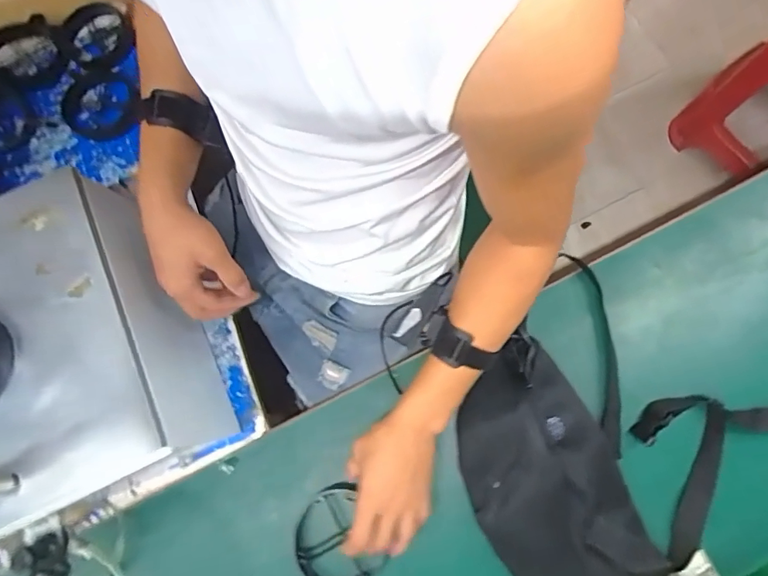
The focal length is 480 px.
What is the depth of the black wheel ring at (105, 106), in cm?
69.3
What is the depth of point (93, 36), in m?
0.694
